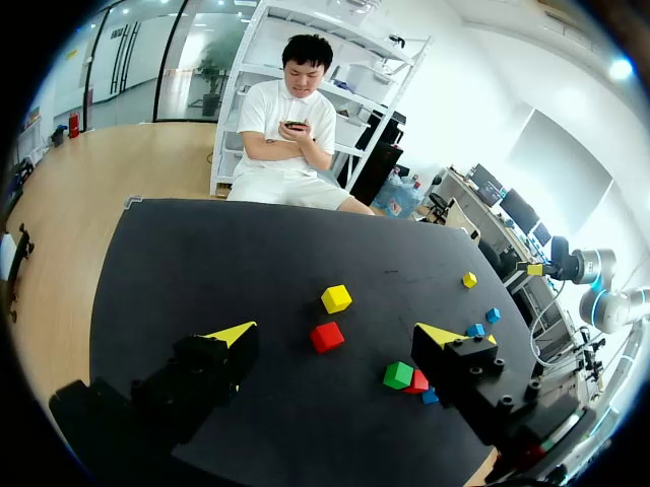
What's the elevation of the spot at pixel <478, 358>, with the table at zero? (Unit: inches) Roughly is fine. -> 9
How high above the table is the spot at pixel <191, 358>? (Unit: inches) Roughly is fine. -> 7
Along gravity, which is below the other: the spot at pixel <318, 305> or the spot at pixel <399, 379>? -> spot at pixel <318, 305>
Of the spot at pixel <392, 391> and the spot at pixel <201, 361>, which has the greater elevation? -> spot at pixel <201, 361>
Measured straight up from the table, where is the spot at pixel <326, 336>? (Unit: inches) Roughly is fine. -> 1
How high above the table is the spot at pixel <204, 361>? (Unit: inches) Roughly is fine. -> 7
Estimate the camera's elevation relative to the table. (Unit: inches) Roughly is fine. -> 11
